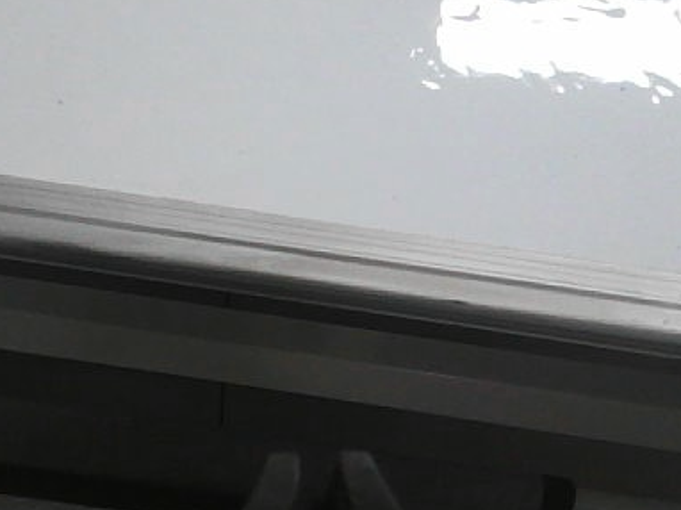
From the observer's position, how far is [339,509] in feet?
0.319

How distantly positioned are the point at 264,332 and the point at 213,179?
0.148 ft

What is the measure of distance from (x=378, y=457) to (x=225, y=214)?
9.9 centimetres

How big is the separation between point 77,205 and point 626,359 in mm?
152

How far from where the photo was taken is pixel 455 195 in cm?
24.3

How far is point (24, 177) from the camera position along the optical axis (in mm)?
242

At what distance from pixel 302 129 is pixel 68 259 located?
7.3 cm

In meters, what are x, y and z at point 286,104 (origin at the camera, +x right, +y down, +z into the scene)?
(-0.016, -0.043, 0.251)

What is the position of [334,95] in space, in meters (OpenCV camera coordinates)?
(-0.002, -0.046, 0.252)

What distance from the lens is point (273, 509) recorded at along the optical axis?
0.094 m

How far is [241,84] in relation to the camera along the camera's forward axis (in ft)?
0.827

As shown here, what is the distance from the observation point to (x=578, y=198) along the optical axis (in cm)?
24.2

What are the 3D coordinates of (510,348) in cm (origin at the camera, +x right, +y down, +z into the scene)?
(4.6, 2.5, 23.6)

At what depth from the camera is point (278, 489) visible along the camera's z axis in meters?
0.099

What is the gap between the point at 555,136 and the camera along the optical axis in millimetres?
248

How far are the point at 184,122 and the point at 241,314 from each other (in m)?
0.057

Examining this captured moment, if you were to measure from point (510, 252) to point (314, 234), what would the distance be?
0.174 feet

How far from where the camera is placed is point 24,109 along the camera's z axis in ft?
0.816
